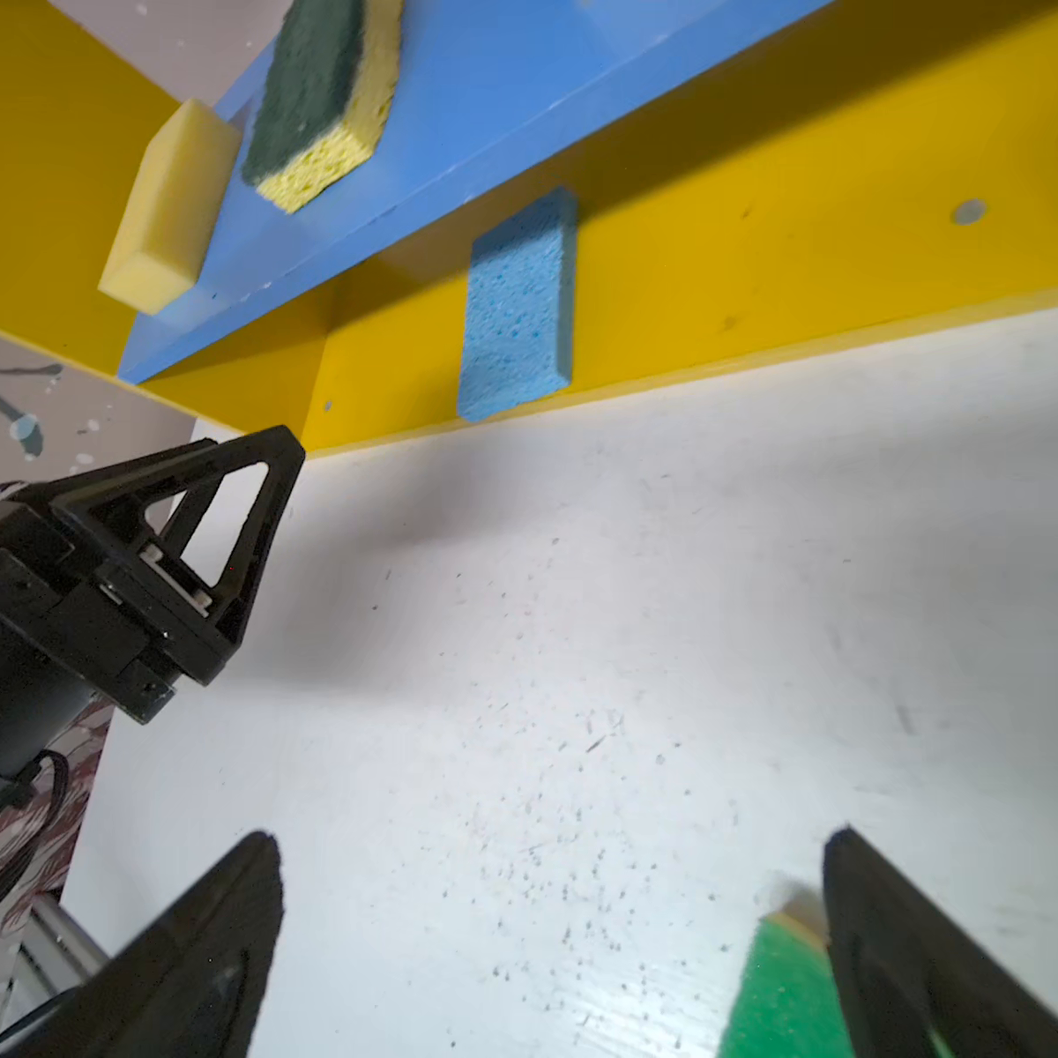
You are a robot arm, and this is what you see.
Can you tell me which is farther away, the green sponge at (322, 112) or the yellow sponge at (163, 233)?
The yellow sponge
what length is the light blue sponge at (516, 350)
Roughly 119 millimeters
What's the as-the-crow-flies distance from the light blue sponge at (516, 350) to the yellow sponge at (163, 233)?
Roughly 198 millimeters
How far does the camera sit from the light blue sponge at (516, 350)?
Roughly 329 millimeters
